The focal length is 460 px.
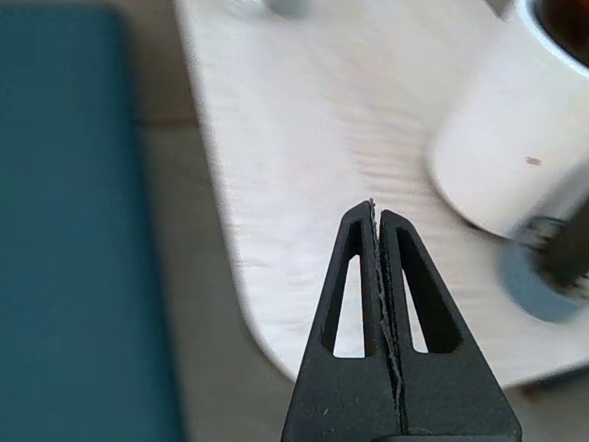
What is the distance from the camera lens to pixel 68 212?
0.855m

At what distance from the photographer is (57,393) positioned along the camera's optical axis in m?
0.672

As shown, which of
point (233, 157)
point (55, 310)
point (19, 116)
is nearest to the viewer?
point (233, 157)

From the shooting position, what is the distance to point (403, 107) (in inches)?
28.16

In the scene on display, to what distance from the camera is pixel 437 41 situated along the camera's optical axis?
2.819ft

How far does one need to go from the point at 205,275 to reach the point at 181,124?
66.6 centimetres

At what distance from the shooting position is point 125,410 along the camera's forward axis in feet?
2.199

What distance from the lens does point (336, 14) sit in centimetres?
85.1

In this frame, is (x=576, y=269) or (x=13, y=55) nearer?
(x=576, y=269)

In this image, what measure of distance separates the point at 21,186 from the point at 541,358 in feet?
2.916

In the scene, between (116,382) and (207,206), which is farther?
(207,206)

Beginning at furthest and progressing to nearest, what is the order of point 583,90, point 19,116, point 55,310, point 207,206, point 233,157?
1. point 207,206
2. point 19,116
3. point 55,310
4. point 233,157
5. point 583,90

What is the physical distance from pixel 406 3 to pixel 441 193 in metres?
0.514

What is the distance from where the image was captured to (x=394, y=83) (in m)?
0.751

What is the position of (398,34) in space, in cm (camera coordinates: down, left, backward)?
(-34.6, -19.5, -85.0)

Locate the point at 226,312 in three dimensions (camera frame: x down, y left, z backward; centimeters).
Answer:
(24.7, 18.1, -123.4)

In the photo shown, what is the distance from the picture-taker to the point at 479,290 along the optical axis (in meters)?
0.526

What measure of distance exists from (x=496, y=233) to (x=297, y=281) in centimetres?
26.6

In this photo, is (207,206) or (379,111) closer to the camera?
(379,111)

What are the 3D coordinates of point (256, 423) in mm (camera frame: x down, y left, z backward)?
(483, 90, -1077)

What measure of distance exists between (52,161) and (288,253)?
62.8cm

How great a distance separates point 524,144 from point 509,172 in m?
0.040

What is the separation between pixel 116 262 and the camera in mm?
809
